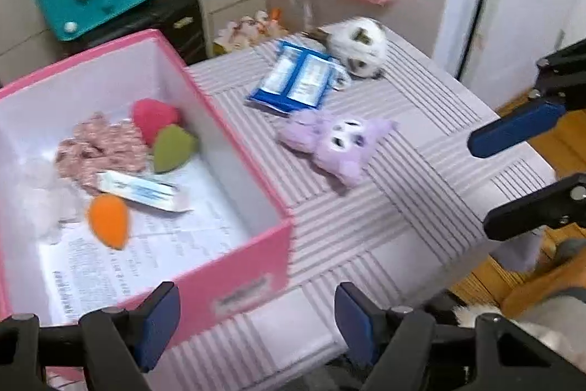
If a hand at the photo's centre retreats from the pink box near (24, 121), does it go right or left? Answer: right
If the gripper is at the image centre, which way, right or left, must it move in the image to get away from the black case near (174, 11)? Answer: right
